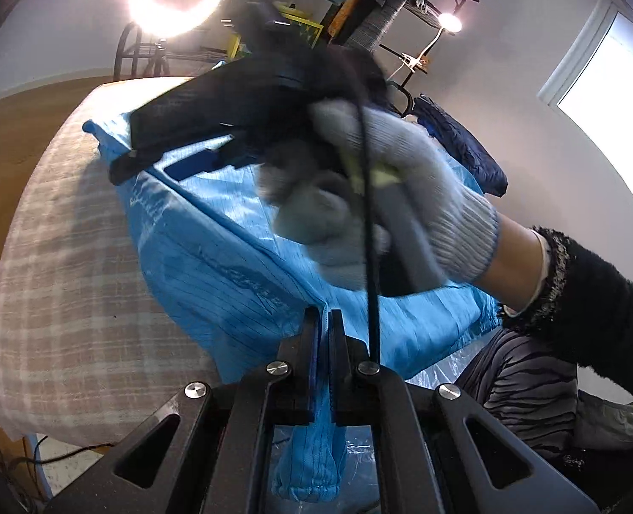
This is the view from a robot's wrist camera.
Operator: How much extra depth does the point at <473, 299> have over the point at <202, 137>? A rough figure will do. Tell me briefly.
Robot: About 244 millimetres.
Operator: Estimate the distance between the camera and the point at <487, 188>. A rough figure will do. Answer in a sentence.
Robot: Its depth is about 616 millimetres.
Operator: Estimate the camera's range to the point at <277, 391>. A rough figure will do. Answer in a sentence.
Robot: It's about 74 millimetres away.
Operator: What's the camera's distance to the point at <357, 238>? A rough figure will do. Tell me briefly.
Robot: Looks like 134 millimetres.
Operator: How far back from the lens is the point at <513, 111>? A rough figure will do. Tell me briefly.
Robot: 976 millimetres from the camera.
